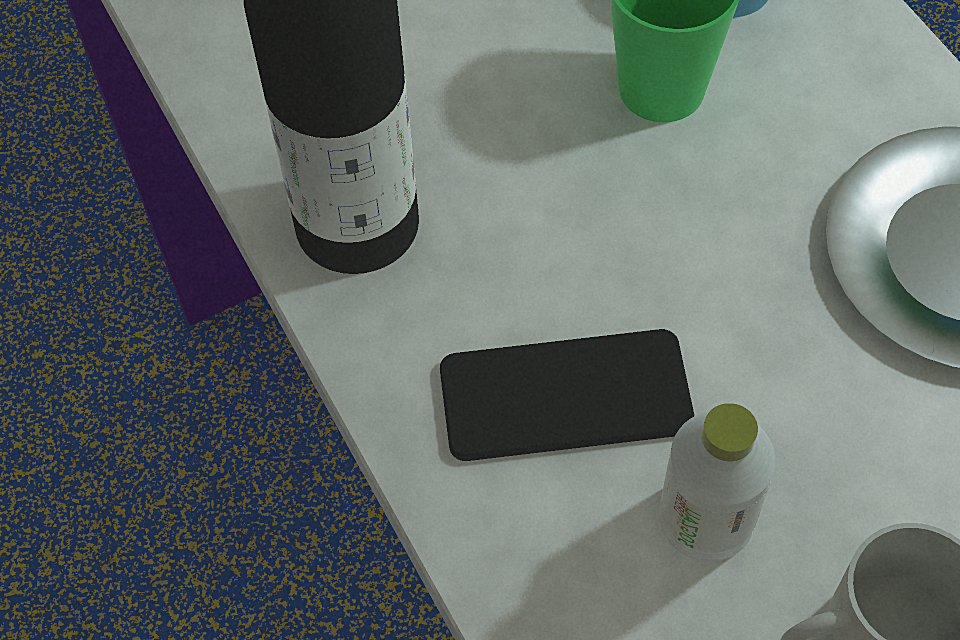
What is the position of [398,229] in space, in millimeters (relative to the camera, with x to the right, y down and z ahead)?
(-55, -61, 1034)

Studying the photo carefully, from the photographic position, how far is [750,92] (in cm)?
112.8

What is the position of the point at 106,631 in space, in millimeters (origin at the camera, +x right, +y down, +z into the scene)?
(-420, 350, 1713)

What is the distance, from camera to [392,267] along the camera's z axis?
1058mm

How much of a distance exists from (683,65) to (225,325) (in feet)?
3.263

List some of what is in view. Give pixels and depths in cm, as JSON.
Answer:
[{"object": "bottle", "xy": [716, 483], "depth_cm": 86.3}]

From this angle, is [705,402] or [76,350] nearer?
[705,402]

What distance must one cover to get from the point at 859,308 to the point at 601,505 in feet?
0.729

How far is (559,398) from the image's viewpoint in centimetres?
99.4

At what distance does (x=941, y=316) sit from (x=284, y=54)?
0.474m

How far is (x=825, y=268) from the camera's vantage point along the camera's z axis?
1.050 metres

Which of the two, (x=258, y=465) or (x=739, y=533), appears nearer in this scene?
(x=739, y=533)

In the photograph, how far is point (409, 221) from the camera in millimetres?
1044

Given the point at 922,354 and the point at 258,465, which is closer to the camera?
the point at 922,354

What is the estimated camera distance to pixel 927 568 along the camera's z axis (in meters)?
0.904

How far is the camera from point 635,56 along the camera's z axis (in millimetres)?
1053

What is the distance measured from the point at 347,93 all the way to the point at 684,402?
0.979 feet

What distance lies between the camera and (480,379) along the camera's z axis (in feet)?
3.290
